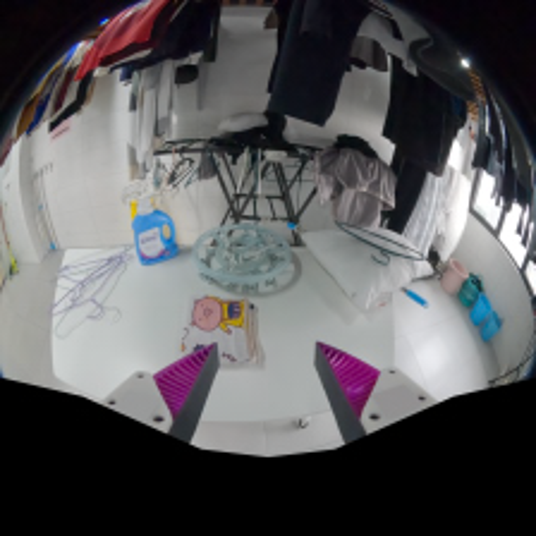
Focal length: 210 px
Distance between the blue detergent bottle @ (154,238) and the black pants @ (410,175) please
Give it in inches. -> 61.4 inches.
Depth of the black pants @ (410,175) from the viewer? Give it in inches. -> 43.7 inches.
